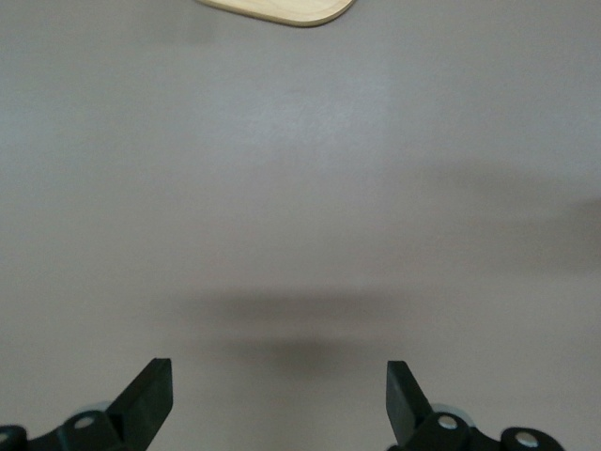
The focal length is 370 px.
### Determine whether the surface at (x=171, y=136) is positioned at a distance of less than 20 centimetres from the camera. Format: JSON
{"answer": false}

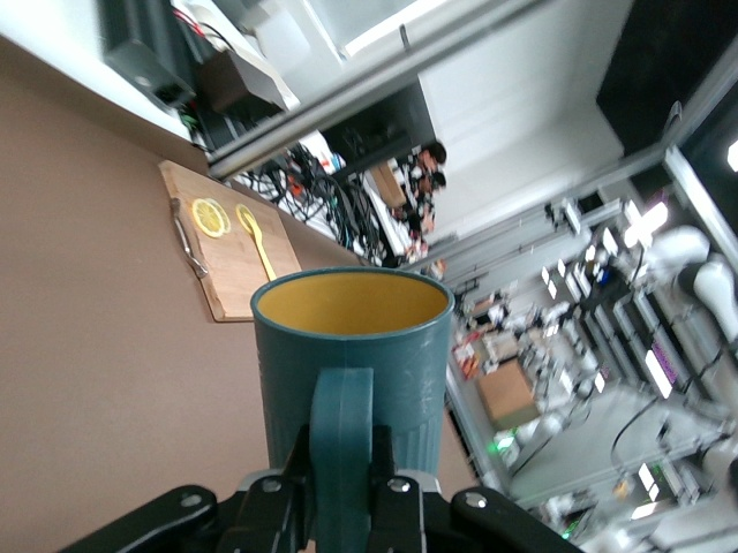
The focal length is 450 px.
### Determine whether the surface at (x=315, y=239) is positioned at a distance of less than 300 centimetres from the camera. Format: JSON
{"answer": true}

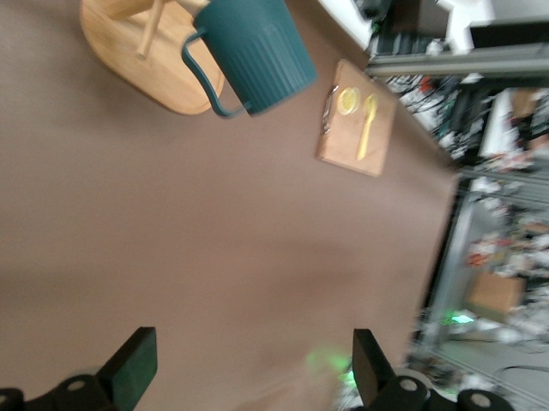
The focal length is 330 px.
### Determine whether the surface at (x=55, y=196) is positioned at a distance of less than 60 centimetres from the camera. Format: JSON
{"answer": true}

